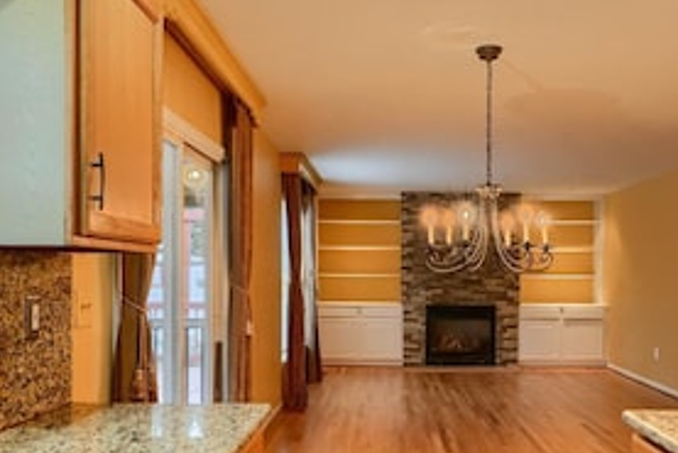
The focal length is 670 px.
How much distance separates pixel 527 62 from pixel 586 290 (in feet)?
21.6

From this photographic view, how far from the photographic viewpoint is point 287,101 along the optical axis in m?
4.72

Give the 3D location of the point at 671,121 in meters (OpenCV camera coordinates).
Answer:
(2.59, -0.81, 5.03)

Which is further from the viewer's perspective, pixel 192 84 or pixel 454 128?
pixel 454 128

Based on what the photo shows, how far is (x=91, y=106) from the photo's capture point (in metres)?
1.63

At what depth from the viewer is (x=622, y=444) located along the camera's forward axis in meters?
4.90

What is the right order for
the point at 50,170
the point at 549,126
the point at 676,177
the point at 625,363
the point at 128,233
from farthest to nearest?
1. the point at 625,363
2. the point at 676,177
3. the point at 549,126
4. the point at 128,233
5. the point at 50,170

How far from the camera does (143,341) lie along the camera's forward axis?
2.58 m

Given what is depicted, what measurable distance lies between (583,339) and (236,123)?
22.8ft

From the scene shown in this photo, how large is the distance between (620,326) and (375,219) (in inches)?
146

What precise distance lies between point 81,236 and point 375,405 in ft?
17.9

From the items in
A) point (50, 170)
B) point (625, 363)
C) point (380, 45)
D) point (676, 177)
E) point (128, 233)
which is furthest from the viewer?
point (625, 363)

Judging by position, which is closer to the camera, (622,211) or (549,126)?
(549,126)

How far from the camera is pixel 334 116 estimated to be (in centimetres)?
513

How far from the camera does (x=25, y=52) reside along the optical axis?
5.18 feet

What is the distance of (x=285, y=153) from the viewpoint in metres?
6.58

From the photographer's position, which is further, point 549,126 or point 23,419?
point 549,126

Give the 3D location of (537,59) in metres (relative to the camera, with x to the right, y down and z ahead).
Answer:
(1.11, -0.91, 3.68)

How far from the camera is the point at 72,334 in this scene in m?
2.18

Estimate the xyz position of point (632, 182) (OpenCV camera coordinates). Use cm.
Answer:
(376, -55, 826)

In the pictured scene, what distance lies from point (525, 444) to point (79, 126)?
444cm

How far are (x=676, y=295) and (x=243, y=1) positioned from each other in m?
5.97

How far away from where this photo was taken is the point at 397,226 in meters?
9.67
